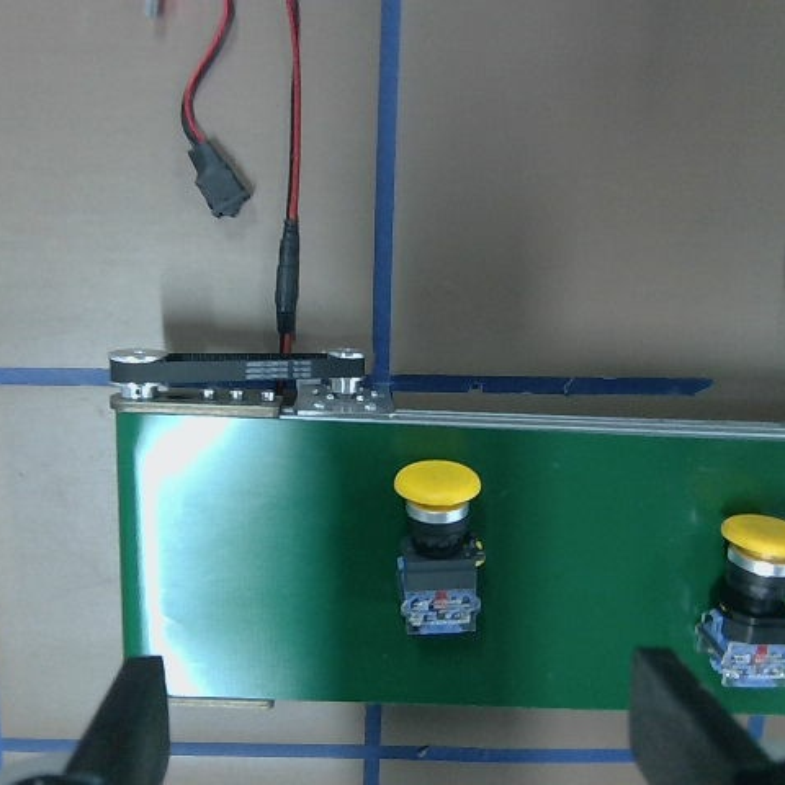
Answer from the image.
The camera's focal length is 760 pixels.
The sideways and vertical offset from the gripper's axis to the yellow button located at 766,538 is 0.186 m to the right and 0.030 m down.
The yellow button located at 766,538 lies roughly 0.266 m from the fingertips.
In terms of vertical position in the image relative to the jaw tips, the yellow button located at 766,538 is further up.
